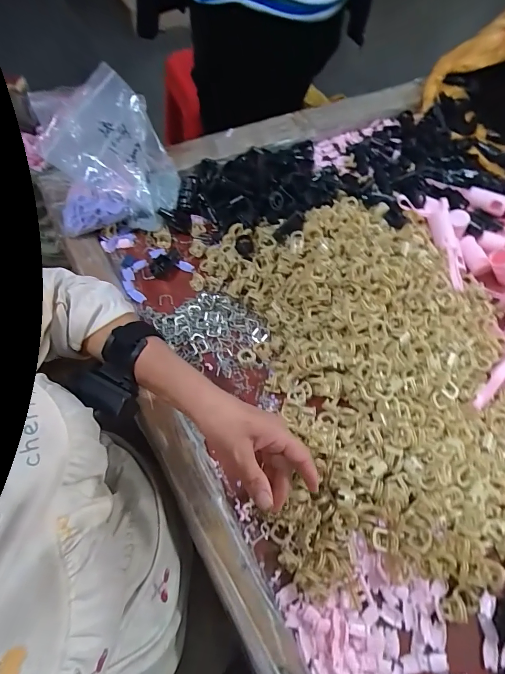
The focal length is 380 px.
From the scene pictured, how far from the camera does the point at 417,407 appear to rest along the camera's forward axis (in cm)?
47.6

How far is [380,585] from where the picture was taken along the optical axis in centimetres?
41.0

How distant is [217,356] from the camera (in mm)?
527

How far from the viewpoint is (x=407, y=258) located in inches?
20.46

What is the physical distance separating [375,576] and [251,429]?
23.2 centimetres

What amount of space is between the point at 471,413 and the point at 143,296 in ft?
1.537

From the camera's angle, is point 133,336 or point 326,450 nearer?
point 133,336

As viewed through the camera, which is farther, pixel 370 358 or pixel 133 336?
pixel 370 358

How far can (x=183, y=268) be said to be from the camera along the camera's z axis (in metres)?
0.596

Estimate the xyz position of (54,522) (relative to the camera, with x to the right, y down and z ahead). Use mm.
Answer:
(-129, 121, 252)

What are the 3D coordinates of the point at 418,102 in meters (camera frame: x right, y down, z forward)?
(0.350, -0.494, 0.804)

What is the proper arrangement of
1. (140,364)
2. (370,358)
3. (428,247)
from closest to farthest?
1. (140,364)
2. (370,358)
3. (428,247)

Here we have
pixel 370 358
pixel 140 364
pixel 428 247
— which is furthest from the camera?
pixel 428 247

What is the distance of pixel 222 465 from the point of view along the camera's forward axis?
1.509 feet

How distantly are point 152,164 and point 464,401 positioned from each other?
1.890 feet

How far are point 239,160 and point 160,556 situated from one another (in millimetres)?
579

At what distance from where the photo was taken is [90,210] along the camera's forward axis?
1.840 feet

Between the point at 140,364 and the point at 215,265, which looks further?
the point at 215,265

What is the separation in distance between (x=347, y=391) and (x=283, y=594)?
23.4cm

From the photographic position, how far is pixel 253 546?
422 millimetres

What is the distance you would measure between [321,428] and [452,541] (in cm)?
18.4

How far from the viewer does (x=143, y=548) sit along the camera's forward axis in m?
0.374

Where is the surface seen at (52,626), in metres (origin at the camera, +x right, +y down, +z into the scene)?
(-0.109, 0.158, 0.213)
